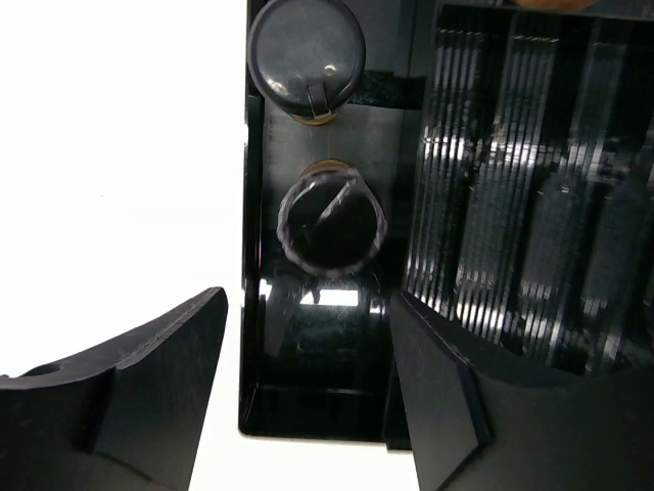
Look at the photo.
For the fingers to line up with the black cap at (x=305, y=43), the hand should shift 0.1 cm left.
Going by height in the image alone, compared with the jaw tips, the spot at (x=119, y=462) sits lower.
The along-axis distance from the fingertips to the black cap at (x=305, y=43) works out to 5.8 cm.
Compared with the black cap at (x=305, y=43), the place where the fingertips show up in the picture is lower.
